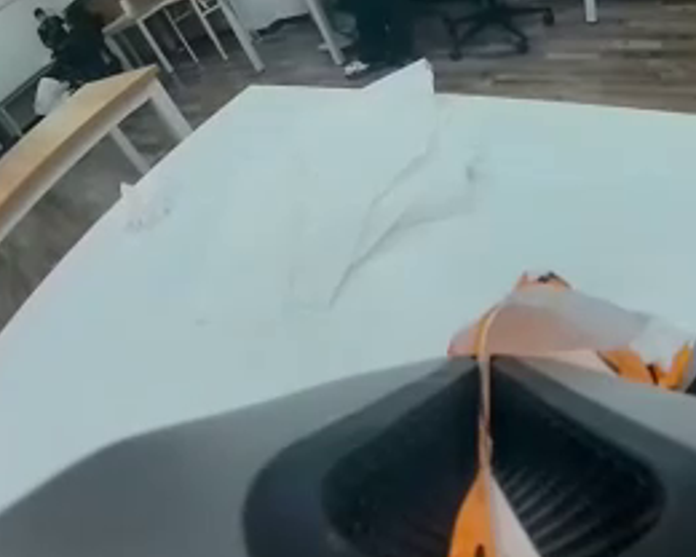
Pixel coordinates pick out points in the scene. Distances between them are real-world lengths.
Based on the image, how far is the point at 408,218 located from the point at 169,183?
0.352 meters

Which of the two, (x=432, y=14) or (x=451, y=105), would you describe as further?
(x=432, y=14)

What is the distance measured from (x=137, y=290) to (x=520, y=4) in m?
2.325

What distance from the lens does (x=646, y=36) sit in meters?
1.161

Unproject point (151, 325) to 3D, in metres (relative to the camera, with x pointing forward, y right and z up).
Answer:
(0.352, -0.165, -0.043)

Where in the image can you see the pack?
[576,338]

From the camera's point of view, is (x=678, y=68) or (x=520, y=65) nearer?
(x=678, y=68)

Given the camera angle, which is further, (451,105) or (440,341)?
(451,105)

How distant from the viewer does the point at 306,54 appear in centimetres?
245.5

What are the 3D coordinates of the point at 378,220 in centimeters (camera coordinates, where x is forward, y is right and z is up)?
(28.0, 2.0, 3.9)

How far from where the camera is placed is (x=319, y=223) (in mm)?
302

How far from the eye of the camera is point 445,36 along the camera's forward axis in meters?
1.839

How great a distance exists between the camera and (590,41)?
130.1 cm

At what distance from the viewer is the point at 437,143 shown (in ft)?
0.966

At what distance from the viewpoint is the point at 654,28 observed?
1.156 meters

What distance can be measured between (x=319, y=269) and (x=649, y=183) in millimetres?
232

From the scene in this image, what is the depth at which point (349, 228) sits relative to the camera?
0.286 m

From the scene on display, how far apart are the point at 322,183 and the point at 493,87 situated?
1.427 metres
